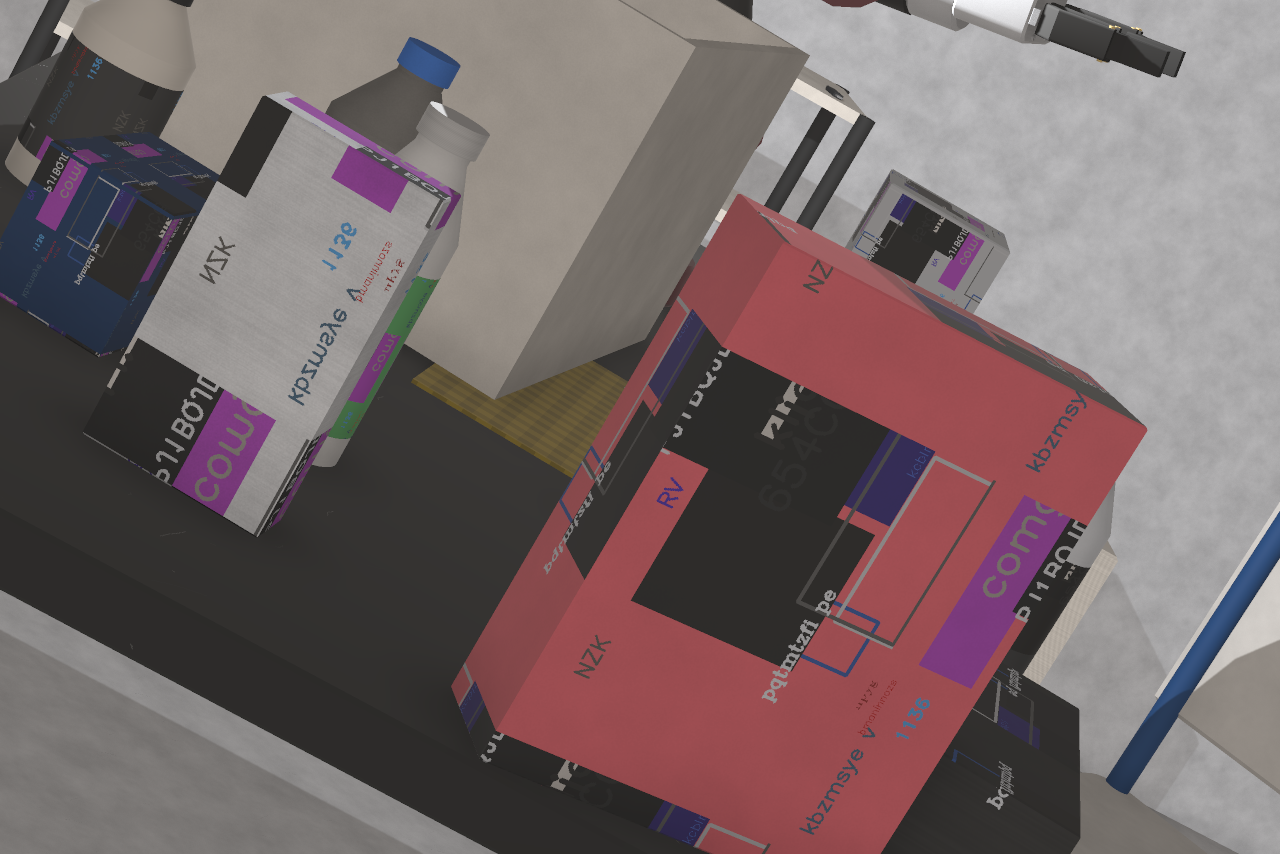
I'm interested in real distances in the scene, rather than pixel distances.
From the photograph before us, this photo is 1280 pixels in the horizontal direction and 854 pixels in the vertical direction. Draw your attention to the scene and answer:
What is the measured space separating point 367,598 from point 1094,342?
12.111ft

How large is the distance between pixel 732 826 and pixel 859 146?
2324 mm

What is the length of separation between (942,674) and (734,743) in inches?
3.31

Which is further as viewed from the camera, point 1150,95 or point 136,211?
point 1150,95

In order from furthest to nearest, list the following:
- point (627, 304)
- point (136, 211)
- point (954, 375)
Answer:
1. point (627, 304)
2. point (136, 211)
3. point (954, 375)

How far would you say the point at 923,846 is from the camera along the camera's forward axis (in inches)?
43.51

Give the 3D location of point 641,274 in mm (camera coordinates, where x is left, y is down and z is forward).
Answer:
(-1, -94, 1731)

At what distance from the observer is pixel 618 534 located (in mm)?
1014

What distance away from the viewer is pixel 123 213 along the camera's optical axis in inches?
47.92

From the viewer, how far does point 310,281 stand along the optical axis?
110.5 cm

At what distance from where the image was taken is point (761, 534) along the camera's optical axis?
1.028 m

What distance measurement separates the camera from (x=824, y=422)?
3.337ft

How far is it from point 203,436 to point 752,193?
11.542ft

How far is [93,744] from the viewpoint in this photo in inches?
114.53

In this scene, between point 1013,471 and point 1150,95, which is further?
point 1150,95

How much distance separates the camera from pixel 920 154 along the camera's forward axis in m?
4.601

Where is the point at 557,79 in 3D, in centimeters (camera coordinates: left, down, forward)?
(4.4, -18.5, 149.7)
